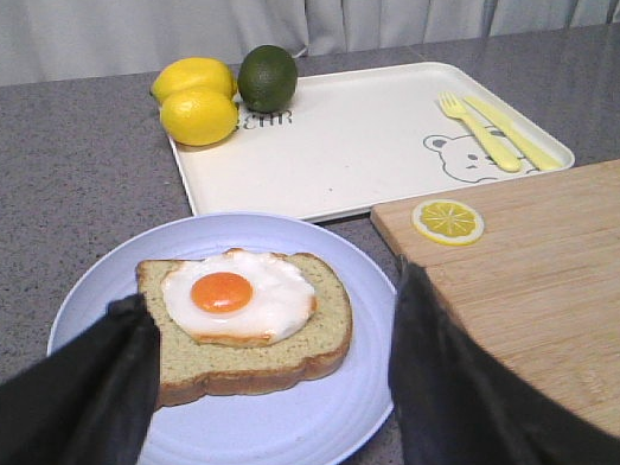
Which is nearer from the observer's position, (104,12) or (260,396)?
(260,396)

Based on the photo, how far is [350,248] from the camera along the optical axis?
434 millimetres

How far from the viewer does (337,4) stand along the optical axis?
755mm

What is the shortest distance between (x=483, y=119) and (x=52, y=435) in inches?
25.21

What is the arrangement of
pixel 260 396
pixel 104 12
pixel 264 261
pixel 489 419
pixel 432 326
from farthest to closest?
pixel 104 12
pixel 264 261
pixel 260 396
pixel 432 326
pixel 489 419

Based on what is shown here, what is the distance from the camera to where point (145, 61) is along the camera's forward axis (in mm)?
726

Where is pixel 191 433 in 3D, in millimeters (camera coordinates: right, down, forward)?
(-69, 117, 344)

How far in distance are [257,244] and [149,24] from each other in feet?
1.28

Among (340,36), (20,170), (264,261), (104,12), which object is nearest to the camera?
(264,261)

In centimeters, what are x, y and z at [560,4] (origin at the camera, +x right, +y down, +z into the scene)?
(37.3, -34.1, 87.7)

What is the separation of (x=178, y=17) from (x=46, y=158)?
25.6 centimetres

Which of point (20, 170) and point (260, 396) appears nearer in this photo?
point (260, 396)

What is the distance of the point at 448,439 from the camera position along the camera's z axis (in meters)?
0.09

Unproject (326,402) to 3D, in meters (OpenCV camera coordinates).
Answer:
(0.010, 0.105, 0.365)

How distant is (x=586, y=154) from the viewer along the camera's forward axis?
1.990 ft

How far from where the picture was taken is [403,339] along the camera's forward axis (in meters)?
0.11

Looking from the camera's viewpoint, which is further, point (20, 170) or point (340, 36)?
point (340, 36)

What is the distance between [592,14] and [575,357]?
2.380 feet

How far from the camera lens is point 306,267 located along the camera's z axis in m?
0.42

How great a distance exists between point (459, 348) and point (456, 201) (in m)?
0.43

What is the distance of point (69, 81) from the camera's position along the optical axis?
0.70 metres

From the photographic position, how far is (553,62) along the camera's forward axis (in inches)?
31.27

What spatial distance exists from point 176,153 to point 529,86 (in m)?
0.45
